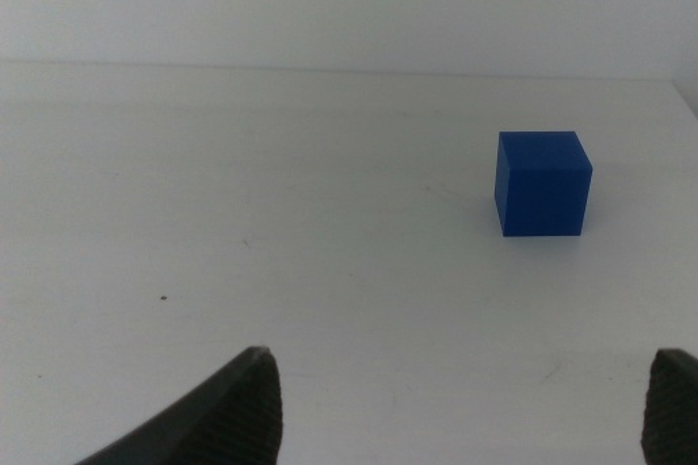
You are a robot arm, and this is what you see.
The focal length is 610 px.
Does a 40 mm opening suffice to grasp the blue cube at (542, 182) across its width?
no
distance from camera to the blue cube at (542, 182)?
about 375 mm
